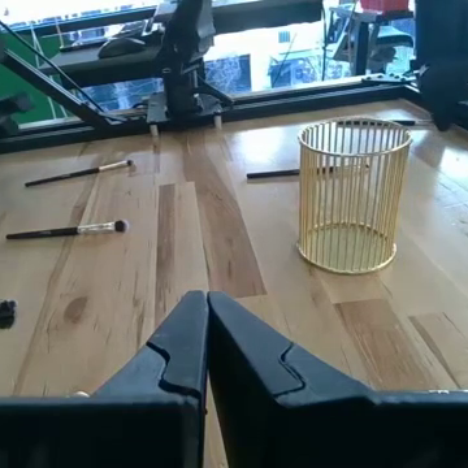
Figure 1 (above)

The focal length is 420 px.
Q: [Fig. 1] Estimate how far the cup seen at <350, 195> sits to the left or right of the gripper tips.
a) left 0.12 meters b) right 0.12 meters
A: b
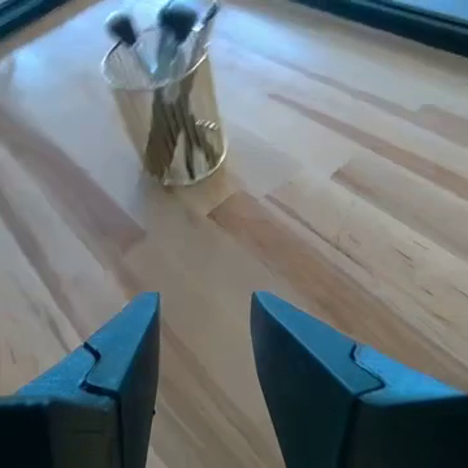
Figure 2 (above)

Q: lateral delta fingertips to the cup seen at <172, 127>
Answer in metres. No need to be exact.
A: left 0.01 meters
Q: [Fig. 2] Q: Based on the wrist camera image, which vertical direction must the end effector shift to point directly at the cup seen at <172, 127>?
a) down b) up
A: b
